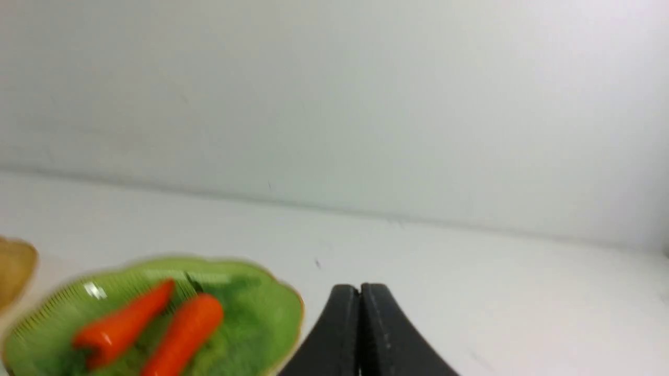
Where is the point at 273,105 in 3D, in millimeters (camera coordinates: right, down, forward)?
(-85, -109, 563)

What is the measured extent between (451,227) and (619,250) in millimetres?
198

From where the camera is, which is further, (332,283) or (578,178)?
(578,178)

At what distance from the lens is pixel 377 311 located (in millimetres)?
98

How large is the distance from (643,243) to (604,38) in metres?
0.258

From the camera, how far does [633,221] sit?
2.049 feet

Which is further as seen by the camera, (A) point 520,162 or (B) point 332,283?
(A) point 520,162

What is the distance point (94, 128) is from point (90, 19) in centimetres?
13.1

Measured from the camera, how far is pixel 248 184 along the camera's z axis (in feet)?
2.001

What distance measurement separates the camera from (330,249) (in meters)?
0.509

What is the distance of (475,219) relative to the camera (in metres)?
0.613

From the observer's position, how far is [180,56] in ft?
1.762

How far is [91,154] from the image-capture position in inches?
23.40

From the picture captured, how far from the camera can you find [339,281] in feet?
1.496

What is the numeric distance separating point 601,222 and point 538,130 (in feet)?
0.545

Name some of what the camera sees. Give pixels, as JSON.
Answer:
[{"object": "green plate", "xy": [272, 308]}]

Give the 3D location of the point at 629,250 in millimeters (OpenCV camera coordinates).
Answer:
(340, 65, 570)
